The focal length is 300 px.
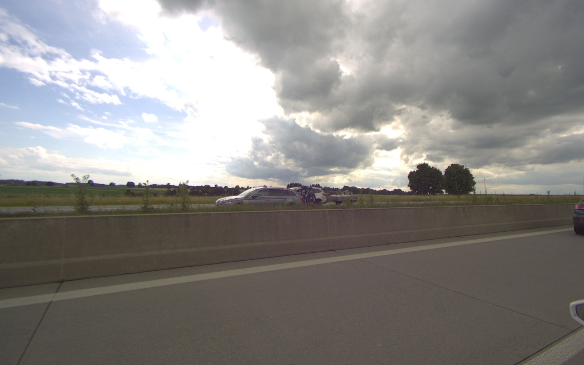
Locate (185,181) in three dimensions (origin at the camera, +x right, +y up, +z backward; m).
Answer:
(-2.34, 0.07, -6.45)

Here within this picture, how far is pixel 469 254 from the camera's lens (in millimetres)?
6578

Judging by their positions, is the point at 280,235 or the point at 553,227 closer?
the point at 280,235

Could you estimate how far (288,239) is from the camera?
6436 millimetres

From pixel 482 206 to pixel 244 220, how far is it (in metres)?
8.85

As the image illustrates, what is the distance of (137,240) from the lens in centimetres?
499

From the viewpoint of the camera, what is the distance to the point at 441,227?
30.0 ft

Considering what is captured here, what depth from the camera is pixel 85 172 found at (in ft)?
20.2

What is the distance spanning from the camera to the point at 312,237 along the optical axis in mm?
6762

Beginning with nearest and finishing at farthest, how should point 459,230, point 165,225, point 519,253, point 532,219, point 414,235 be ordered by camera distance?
point 165,225
point 519,253
point 414,235
point 459,230
point 532,219

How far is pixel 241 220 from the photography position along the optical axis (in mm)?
6009

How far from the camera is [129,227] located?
4.98 metres

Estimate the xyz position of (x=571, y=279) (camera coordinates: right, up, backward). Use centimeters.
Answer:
(454, -149, -491)

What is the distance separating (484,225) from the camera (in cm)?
1043

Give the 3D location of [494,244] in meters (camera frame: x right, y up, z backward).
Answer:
(5.17, -1.48, -7.74)

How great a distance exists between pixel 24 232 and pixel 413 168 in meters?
62.9

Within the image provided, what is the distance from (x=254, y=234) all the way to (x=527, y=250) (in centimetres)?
656

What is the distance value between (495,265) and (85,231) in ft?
23.5

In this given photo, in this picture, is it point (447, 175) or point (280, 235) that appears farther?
point (447, 175)

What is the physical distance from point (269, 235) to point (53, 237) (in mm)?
3578

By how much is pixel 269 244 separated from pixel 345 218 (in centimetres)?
217

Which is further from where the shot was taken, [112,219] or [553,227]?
[553,227]

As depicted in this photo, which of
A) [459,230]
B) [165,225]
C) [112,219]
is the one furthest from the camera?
[459,230]
